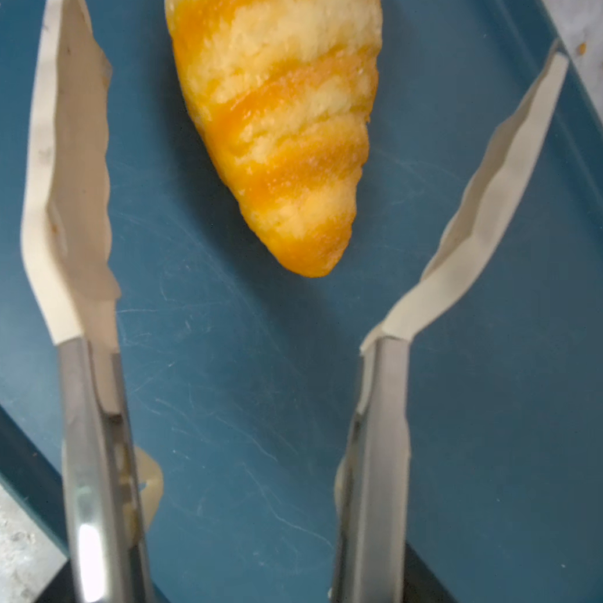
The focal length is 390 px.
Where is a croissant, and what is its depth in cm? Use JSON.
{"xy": [273, 30], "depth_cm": 10.4}
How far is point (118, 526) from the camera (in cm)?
6.1
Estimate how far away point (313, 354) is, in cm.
15.9
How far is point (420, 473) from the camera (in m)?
0.172
